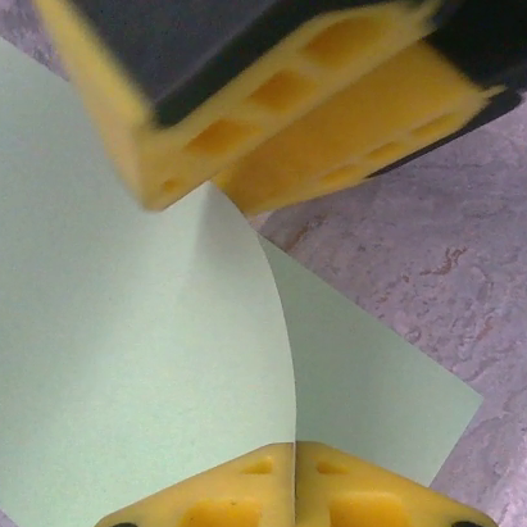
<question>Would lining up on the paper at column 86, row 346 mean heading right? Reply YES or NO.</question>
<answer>NO</answer>
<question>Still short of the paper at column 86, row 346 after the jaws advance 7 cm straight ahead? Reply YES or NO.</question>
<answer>NO</answer>
